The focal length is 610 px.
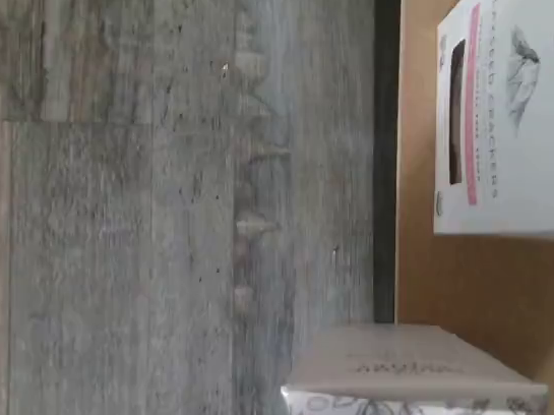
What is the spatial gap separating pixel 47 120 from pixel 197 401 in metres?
0.206

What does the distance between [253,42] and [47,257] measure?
0.195 m

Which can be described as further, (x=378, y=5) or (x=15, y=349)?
(x=378, y=5)

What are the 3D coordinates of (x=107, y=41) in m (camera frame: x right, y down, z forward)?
(-0.111, -0.109, 0.405)

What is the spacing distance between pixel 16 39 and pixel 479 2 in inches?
11.29

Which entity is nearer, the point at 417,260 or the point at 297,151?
the point at 417,260

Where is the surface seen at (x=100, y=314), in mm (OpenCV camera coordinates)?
(-114, 69, 396)

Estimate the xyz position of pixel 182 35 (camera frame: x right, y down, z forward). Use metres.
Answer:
(-0.063, -0.114, 0.409)

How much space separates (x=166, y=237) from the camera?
401 mm

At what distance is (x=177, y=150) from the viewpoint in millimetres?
404

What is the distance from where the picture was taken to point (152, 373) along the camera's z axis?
1.301ft

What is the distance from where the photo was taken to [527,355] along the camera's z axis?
343 millimetres

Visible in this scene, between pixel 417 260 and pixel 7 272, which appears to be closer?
pixel 417 260

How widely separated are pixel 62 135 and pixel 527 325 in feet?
1.001

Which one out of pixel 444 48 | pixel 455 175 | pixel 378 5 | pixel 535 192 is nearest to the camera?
pixel 535 192

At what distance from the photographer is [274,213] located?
40.9 cm

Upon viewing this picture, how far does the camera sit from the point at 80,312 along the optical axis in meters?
0.395

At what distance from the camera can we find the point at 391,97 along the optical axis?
418 mm

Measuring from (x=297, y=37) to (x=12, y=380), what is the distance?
29.0 cm

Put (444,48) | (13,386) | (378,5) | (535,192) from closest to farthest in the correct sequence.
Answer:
1. (535,192)
2. (444,48)
3. (13,386)
4. (378,5)

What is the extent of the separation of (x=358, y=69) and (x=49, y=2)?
208 mm

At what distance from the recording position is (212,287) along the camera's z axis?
0.403 m

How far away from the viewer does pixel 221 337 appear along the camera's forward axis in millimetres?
402
